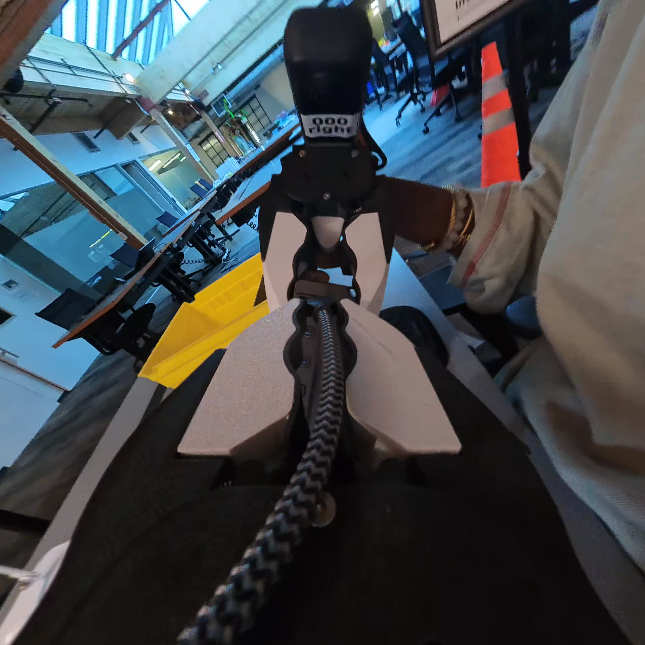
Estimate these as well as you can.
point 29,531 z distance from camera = 1.40 m
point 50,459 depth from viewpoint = 2.70 m
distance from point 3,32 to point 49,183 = 2.48 m
